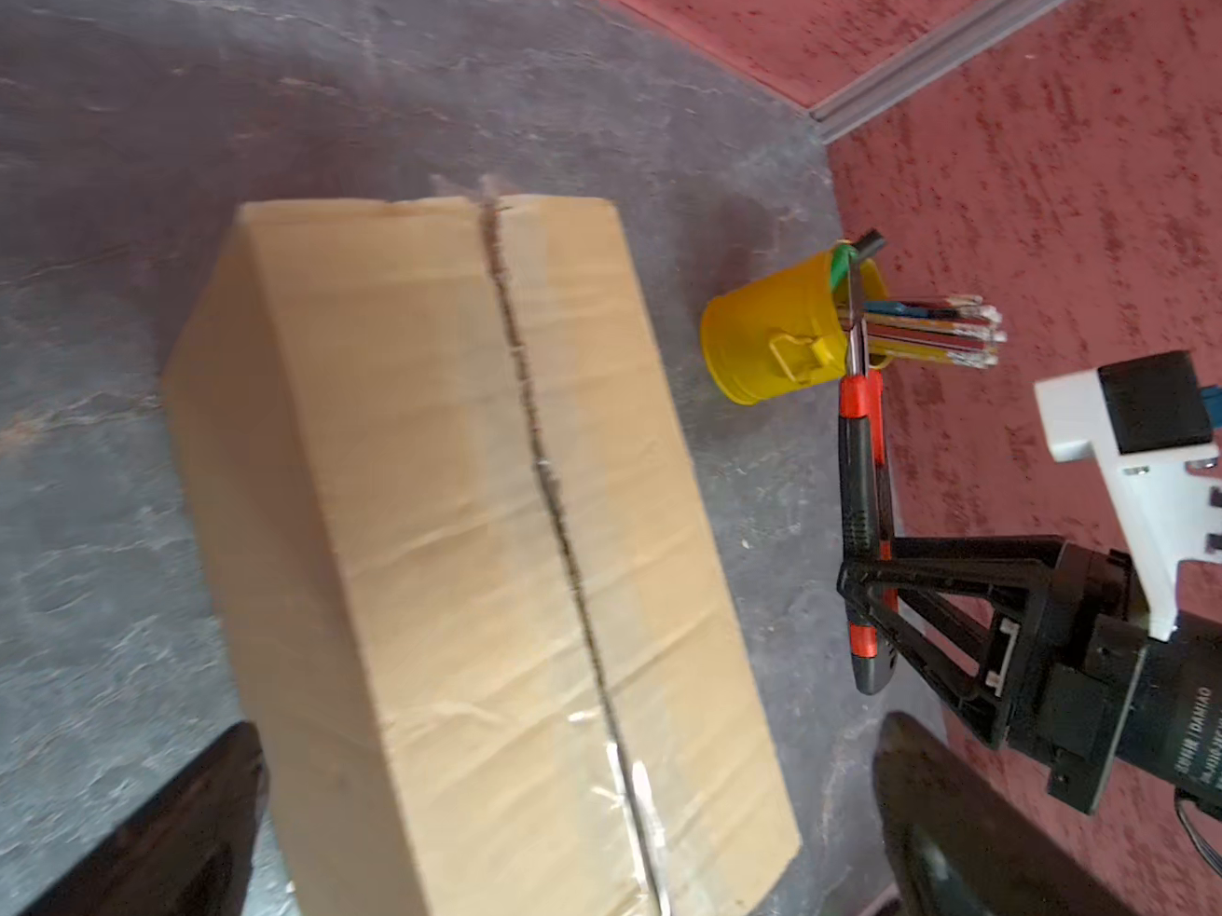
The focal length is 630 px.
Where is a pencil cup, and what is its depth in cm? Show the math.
Location: (773, 334)
Endpoints: (762, 279), (795, 390)
Span in pixels = sqrt((795 - 762)^2 + (390 - 279)^2) = 116 px
True span ≈ 8.4 cm
Depth = focal length * true span / span in pixels = 630 * 8.4 / 116 = 45.6 cm
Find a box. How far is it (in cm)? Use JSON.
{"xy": [456, 540], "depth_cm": 16.9}
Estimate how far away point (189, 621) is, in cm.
26.4
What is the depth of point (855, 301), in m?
0.415
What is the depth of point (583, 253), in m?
0.220
